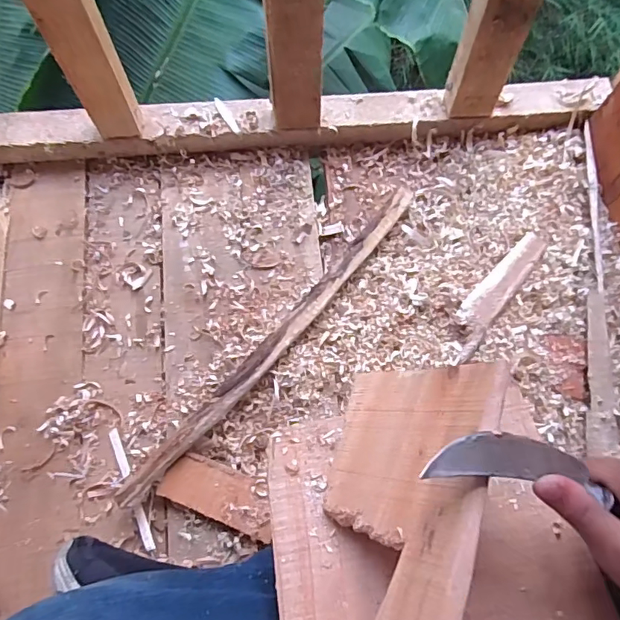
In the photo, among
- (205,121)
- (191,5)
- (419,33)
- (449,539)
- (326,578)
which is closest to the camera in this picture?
(449,539)

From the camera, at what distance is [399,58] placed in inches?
83.38

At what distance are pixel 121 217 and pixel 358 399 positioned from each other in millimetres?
370

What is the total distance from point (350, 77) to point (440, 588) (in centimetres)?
194.2

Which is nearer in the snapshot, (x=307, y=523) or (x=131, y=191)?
(x=307, y=523)

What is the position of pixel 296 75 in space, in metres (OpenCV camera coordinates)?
(-0.013, -0.232, 0.499)

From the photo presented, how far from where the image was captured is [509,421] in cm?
37.4

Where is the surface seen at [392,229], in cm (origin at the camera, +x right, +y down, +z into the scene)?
(9.3, -9.1, 57.3)

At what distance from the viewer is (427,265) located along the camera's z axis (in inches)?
22.16

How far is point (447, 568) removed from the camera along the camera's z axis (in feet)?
0.814

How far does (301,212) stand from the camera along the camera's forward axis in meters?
0.582

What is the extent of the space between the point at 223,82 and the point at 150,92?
0.192 m

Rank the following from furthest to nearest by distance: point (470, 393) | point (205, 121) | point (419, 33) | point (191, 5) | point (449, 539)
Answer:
point (419, 33) → point (191, 5) → point (205, 121) → point (470, 393) → point (449, 539)

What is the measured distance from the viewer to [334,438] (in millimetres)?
370

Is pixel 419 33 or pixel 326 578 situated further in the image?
pixel 419 33

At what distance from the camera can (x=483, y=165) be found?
0.599m

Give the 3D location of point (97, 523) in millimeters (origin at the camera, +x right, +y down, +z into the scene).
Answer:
(-202, 203, 480)

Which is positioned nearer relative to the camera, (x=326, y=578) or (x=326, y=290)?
(x=326, y=578)

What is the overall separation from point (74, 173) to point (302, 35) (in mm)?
309

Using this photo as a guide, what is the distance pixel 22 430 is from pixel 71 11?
15.23 inches

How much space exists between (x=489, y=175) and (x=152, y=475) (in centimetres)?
49.3

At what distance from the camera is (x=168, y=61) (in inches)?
45.82

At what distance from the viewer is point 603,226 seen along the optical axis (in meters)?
0.570
